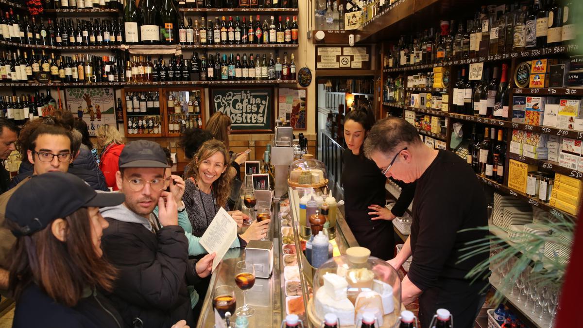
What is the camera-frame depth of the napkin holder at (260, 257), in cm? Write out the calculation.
Edges: (258, 240), (258, 278)
Actual size across the view ≈ 19.6 cm
Apparent size = 278 - 240 = 38 px
Focal length ≈ 410 px
Distance from the camera = focal length · actual size / apparent size = 410 · 19.6 / 38 = 211.5 cm
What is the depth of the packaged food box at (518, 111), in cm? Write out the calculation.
Edges: (519, 96), (518, 122)
Actual size across the view ≈ 18.4 cm
Apparent size = √((519 - 518)² + (122 - 96)²) = 26 px
Distance from the camera = focal length · actual size / apparent size = 410 · 18.4 / 26 = 290.2 cm
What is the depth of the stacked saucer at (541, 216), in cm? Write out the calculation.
Edges: (539, 207), (539, 223)
Actual size across the view ≈ 11.2 cm
Apparent size = 223 - 207 = 16 px
Distance from the camera = focal length · actual size / apparent size = 410 · 11.2 / 16 = 287.0 cm
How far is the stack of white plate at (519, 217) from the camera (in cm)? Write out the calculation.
Edges: (502, 218), (532, 218)
Actual size across the view ≈ 22.2 cm
Apparent size = 532 - 502 = 30 px
Distance from the camera = focal length · actual size / apparent size = 410 · 22.2 / 30 = 303.4 cm
